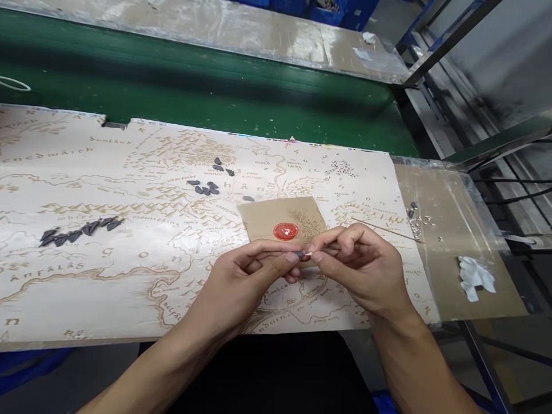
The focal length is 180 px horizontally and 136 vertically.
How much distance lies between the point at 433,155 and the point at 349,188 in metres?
0.350

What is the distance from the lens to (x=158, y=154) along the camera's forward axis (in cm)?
31.1

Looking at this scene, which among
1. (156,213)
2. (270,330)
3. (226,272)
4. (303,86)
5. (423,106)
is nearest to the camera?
(226,272)

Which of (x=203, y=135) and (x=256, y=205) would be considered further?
(x=203, y=135)

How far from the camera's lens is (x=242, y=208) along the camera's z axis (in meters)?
0.301

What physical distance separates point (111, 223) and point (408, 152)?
0.660m

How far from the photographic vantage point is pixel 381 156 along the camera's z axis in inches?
16.76

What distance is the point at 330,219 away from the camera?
1.086ft

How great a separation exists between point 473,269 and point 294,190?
37.3cm

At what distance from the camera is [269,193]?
1.074ft

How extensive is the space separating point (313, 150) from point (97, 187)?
0.395 m

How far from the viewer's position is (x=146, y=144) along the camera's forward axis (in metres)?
0.312

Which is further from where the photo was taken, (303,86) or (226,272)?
(303,86)

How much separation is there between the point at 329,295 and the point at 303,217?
16.4 cm

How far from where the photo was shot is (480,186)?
0.470 meters

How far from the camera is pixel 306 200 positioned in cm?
32.8

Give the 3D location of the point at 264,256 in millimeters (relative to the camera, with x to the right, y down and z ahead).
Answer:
(-15, 85, 234)

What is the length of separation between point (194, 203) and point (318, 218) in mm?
214

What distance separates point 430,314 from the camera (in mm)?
300

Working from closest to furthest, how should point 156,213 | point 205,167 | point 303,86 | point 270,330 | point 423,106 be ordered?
point 270,330 < point 156,213 < point 205,167 < point 303,86 < point 423,106

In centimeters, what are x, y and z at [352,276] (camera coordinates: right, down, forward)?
(7.4, 8.9, 17.6)

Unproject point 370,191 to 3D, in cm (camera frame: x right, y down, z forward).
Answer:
(19.4, -4.2, 37.7)

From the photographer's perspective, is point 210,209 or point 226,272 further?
point 210,209
